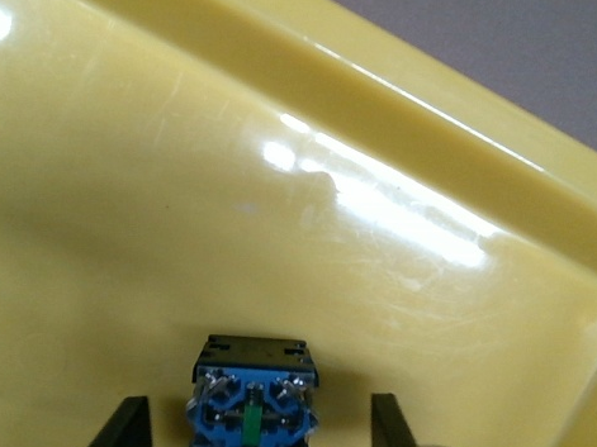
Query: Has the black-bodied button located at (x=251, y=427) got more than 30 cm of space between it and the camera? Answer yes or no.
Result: No
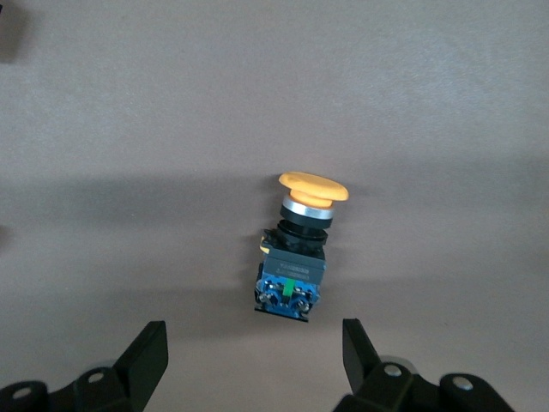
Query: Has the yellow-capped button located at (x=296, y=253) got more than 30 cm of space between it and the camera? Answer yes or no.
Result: No
